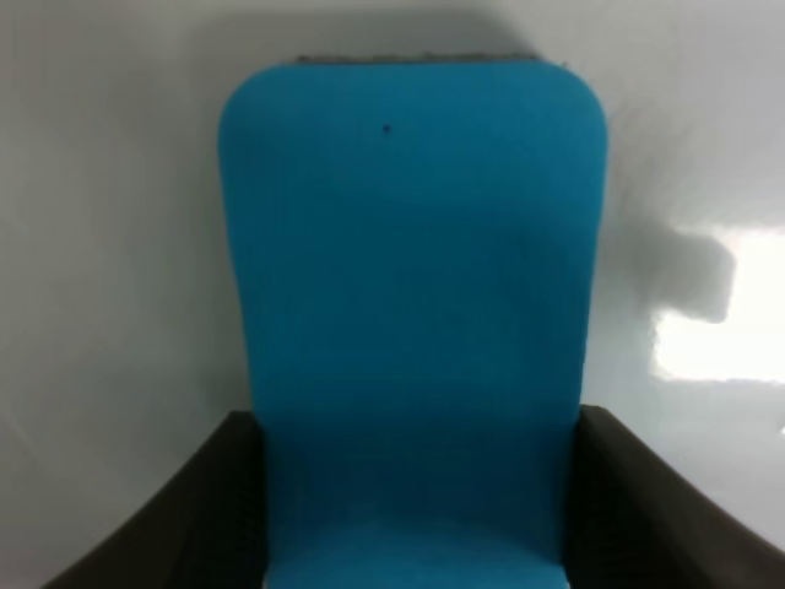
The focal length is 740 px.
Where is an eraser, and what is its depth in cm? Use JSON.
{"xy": [411, 282], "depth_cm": 11.2}
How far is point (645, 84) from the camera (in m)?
0.12
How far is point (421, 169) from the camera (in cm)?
10.7
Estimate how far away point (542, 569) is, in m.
0.13
